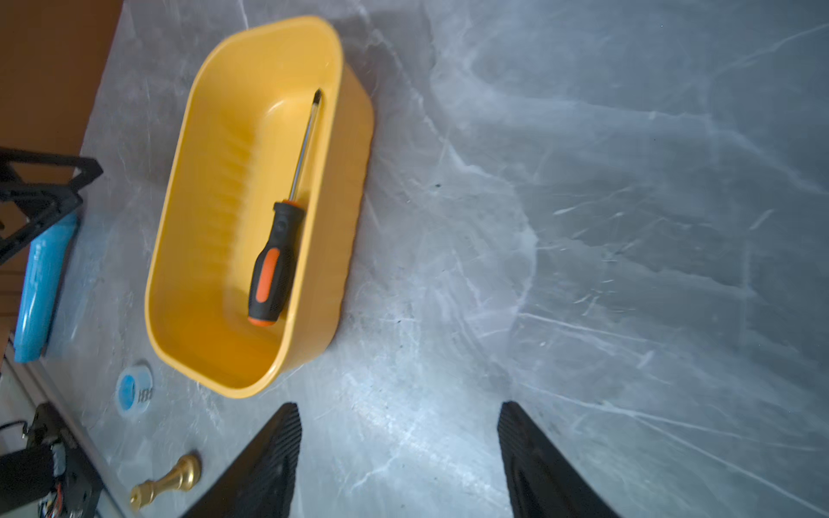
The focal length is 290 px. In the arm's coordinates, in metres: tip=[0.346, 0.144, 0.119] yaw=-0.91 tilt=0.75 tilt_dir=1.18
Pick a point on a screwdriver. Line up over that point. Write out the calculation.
Screwdriver: at (279, 234)
Going straight down, the gripper lands at: (471, 359)
Gap right in the image ≈ -0.149 m
Gap up in the image ≈ 0.088 m
Image right, in the arm's axes = (cos(yaw), sin(yaw)) = (cos(-0.91), sin(-0.91)) = (0.614, -0.790)
Image up, in the arm's axes = (-sin(yaw), cos(yaw)) = (0.790, 0.614)
Move = gap right × image right + gap up × image up = -0.149 × (0.614, -0.790) + 0.088 × (0.790, 0.614) = (-0.022, 0.172) m
New position = tip + move = (0.346, 0.144) + (-0.022, 0.172) = (0.324, 0.316) m
Length of the move = √((-0.022)² + 0.172²) = 0.173 m
Lined up before moving (within 0.02 m)? 0.173 ≥ 0.02, so no
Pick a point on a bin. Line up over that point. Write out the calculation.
Bin: at (214, 201)
Going straight down, the gripper lands at: (471, 359)
Gap right in the image ≈ -0.226 m
Gap up in the image ≈ 0.123 m
Image right, in the arm's axes = (cos(yaw), sin(yaw)) = (cos(-0.91), sin(-0.91)) = (0.614, -0.790)
Image up, in the arm's axes = (-sin(yaw), cos(yaw)) = (0.790, 0.614)
Move = gap right × image right + gap up × image up = -0.226 × (0.614, -0.790) + 0.123 × (0.790, 0.614) = (-0.042, 0.254) m
New position = tip + move = (0.346, 0.144) + (-0.042, 0.254) = (0.304, 0.398) m
Length of the move = √((-0.042)² + 0.254²) = 0.257 m
Lined up before moving (within 0.02 m)? 0.257 ≥ 0.02, so no
